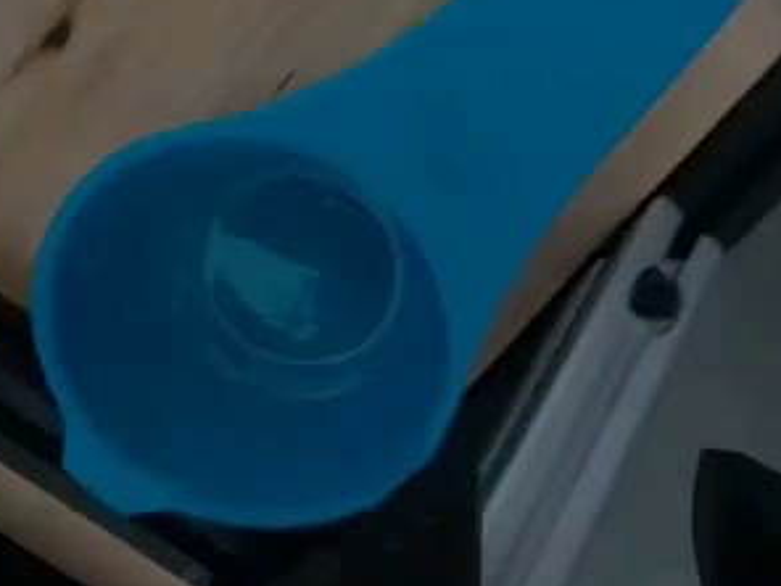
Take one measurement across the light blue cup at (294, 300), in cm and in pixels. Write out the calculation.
Physical size ≈ 11.7 cm
Edges: (67, 432), (666, 85)
Size in pixels = √((666 - 67)² + (432 - 85)²) = 692 px
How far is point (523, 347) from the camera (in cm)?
18.3
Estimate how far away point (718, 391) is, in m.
0.723
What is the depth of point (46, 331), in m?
0.140
